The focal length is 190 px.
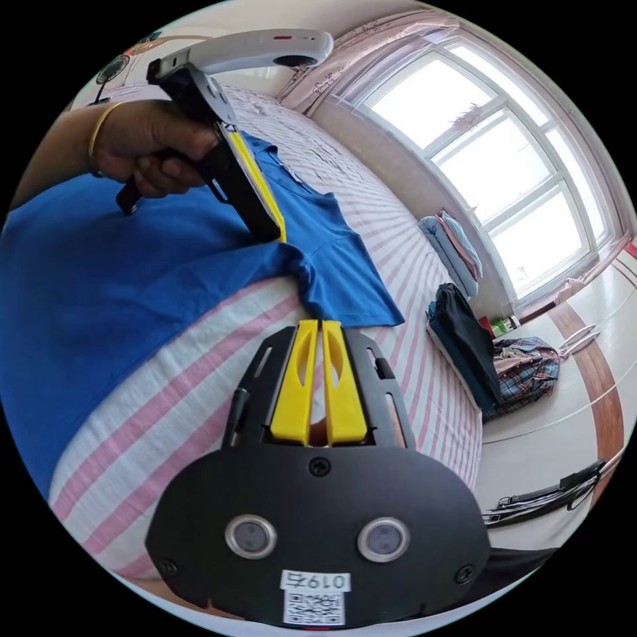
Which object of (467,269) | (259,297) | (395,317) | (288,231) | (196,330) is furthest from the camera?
(467,269)

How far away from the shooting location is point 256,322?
23.0cm

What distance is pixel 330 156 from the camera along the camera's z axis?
3.087ft

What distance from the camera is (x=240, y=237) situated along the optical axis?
0.846ft

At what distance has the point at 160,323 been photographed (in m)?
0.149

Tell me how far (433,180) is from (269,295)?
258.6 centimetres

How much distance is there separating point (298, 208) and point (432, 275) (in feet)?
2.830

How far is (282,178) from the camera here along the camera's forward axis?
43.3 cm

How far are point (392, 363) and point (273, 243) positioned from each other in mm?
310

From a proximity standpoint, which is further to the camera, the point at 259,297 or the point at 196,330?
the point at 259,297

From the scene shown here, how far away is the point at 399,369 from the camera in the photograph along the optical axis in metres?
0.362

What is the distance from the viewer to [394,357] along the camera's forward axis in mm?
369

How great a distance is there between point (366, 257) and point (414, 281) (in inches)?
13.27

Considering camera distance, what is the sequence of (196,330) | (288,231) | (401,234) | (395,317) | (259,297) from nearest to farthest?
(196,330), (259,297), (288,231), (395,317), (401,234)

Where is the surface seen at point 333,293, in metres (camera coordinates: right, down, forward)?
(0.023, -0.053, 0.333)

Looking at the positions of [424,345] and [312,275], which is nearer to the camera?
[312,275]

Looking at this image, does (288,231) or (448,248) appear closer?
(288,231)

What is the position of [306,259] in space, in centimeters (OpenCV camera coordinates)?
(-2.3, -10.2, 29.2)

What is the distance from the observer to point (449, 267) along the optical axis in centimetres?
146.0

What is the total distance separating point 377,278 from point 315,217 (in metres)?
0.225

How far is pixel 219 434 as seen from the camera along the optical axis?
150mm

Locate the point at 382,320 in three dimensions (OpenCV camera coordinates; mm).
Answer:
(132, -5, 385)

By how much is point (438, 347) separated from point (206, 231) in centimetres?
68.7
